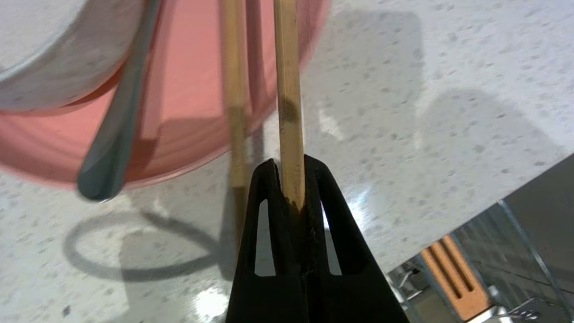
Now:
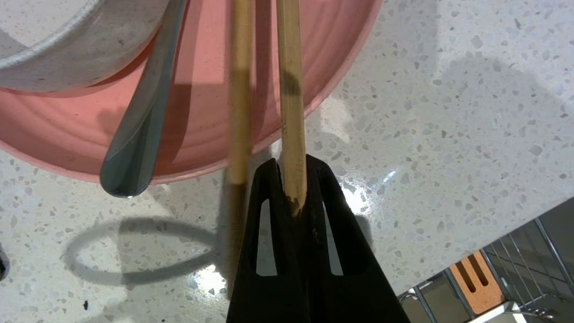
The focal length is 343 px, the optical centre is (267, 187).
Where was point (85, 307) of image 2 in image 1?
[65, 314]
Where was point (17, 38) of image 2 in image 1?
[4, 65]
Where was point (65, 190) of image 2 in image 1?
[47, 202]
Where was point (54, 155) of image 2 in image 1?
[35, 168]
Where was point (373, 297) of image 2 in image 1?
on the gripper
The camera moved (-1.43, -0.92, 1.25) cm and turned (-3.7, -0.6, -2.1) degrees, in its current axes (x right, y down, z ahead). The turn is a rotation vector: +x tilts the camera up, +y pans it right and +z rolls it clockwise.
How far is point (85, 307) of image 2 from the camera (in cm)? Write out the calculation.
In image 1: (65, 314)
Lens distortion: small
Corrected for the turn = (65, 314) rotated by (3.7, 0.6, 2.1) degrees = (70, 282)
Parallax in y = 282 − 307 = -25 px
Pixels from centre = 282 − 187 = 95 px
Depth = (focal length × move down − pixels from centre × move ahead) ÷ parallax = (343 × (-0.92) − 95 × 1.25) ÷ (-25) = (-315.56 − 118.75) ÷ (-25) = -434.31 ÷ (-25) = 17.4 cm
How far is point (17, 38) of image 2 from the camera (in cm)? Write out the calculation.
In image 1: (4, 65)
Lens distortion: small
Corrected for the turn = (4, 65) rotated by (3.7, 0.6, 2.1) degrees = (8, 31)
Parallax in x = 8 − 17 = -9 px, too small to triangulate
Depth by eye ≈ 15.9 cm
